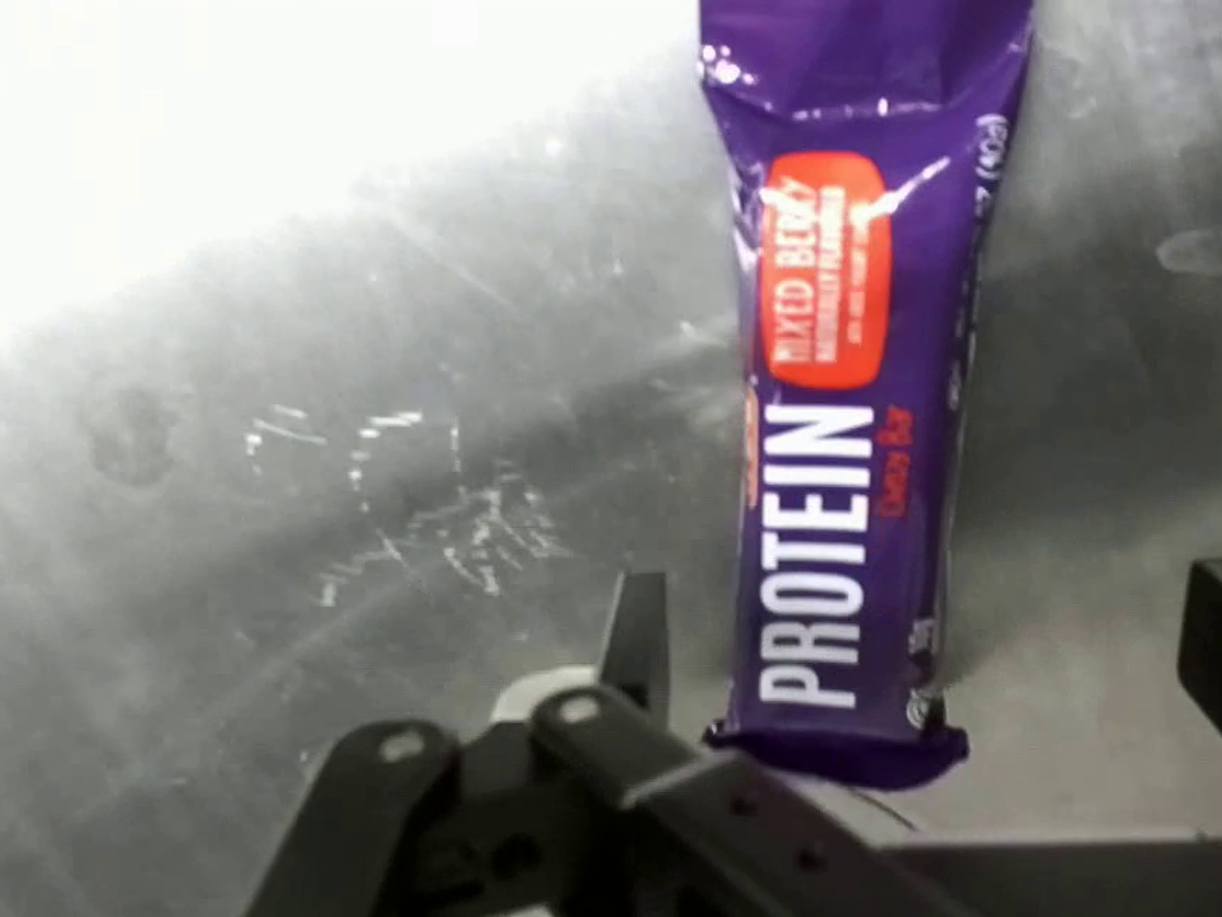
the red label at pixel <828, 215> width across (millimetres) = 20
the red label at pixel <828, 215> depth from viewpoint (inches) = 6.1
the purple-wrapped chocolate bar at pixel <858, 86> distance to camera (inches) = 5.9
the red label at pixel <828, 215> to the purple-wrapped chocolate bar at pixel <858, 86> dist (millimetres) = 19
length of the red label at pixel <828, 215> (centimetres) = 3.6
